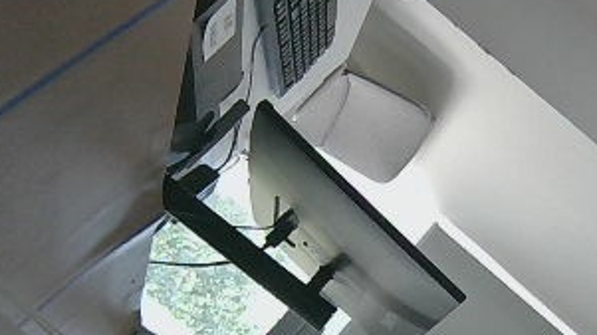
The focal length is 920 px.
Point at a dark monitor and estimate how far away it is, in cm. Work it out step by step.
Location: (367, 270)
Endpoints: (248, 154), (427, 328)
Size in the image = √((427 − 248)² + (328 − 154)²) = 250 px
Actual size ≈ 31.3 cm
Distance from the camera = focal length × actual size ÷ size in the image = 920 × 31.3 ÷ 250 = 115.2 cm
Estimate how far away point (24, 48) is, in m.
0.611
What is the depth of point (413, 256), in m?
1.013
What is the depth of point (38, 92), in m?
0.665
